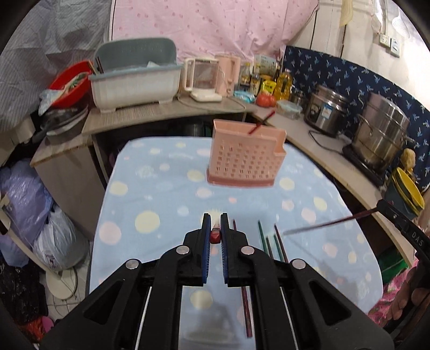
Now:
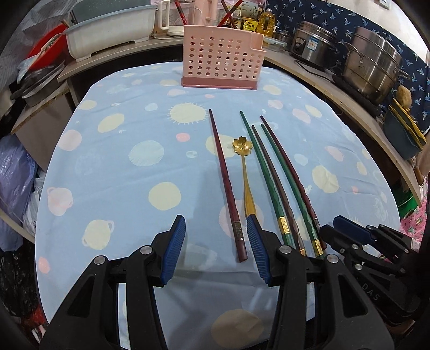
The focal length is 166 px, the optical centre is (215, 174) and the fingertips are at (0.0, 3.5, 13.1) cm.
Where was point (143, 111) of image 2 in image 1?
[176, 215]
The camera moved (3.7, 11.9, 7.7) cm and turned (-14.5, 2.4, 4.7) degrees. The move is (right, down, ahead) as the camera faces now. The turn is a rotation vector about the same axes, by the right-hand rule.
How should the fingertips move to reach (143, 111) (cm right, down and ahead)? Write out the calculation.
Same point in image 1: (176, 215)
Lens distortion: too large to triangulate
Depth ~ 26.1 cm
Right of the camera ~ -12.8 cm
Down from the camera ~ -11.3 cm
Offset = (right, down, depth) - fingertips = (-12.8, -11.3, 26.1) - (0.0, 3.5, 13.1) = (-12.8, -14.8, 13.0) cm
Between the fingers? no
